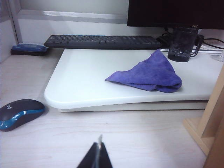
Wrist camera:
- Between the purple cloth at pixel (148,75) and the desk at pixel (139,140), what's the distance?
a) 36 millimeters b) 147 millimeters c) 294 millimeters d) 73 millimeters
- b
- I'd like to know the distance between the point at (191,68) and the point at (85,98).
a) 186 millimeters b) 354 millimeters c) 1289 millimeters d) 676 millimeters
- b
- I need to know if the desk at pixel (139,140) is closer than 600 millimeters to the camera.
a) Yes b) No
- a
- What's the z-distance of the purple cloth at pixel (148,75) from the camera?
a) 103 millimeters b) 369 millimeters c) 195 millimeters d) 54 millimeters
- b
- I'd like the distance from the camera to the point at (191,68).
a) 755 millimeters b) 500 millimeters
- b
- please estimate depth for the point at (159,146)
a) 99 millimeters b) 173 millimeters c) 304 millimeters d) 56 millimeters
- c
